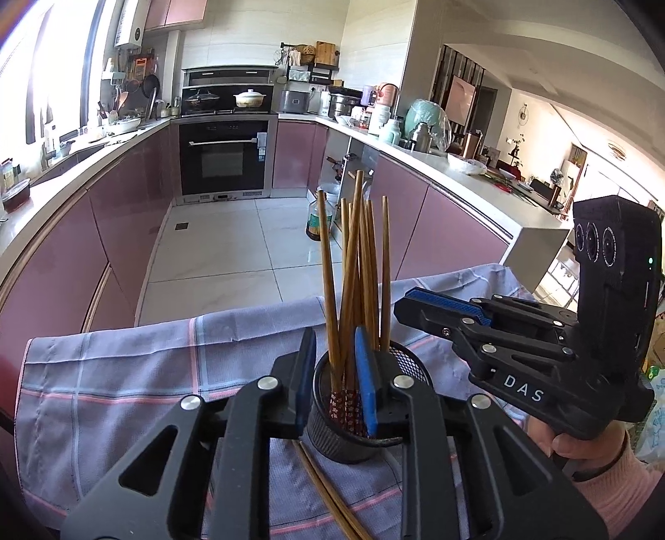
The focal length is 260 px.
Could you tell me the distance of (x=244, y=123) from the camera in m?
1.74

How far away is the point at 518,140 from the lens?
335.2 centimetres

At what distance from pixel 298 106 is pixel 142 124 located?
132.1 cm

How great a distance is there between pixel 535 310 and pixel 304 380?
16.5 centimetres

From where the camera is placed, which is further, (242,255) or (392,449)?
(242,255)

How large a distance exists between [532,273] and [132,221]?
1.84 metres

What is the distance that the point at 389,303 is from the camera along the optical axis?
0.19 meters

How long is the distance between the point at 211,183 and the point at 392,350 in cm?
226.0

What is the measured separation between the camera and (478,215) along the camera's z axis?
0.72 m

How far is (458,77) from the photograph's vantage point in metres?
2.50

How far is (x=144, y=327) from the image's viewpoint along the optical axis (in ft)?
0.81

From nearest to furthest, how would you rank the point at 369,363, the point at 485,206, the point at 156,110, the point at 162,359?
the point at 369,363, the point at 162,359, the point at 485,206, the point at 156,110

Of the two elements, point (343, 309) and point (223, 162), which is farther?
point (223, 162)

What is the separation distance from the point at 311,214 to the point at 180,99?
1.77 metres

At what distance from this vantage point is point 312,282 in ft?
4.89

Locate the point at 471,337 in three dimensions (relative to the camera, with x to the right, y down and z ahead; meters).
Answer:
(0.071, 0.035, 0.116)

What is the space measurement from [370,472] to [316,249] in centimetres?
161.1

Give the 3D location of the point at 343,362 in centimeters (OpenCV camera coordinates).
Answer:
(0.6, 6.9, 17.9)

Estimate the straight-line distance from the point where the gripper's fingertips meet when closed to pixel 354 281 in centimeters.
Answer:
5.8

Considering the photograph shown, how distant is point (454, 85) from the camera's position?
8.468 feet

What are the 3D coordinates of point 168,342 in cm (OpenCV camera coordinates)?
(-19.1, 8.5, 24.0)

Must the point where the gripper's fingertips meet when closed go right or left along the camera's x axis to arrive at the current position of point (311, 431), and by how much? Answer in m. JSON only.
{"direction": "left", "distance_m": 0.021}

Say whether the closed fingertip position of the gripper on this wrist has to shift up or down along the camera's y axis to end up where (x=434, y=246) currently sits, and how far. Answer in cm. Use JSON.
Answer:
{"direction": "up", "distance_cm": 12.0}

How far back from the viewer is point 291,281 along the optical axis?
1.47 m

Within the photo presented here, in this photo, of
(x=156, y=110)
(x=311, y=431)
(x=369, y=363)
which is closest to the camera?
(x=369, y=363)

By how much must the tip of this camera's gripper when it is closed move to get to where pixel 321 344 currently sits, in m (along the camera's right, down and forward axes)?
(-0.015, 0.055, 0.162)

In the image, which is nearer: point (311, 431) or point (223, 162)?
point (311, 431)
